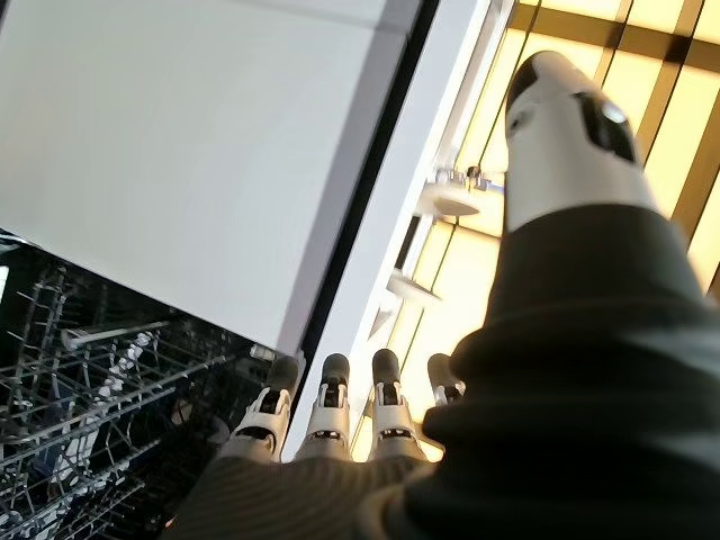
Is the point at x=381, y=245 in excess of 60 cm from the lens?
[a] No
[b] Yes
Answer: a
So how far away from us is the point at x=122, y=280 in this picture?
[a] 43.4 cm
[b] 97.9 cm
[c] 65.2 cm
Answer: a
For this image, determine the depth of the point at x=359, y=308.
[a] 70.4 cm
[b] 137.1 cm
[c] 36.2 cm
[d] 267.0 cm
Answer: c
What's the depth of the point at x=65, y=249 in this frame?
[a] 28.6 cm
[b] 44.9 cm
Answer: b
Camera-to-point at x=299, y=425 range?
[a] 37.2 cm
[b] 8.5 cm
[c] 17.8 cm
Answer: a
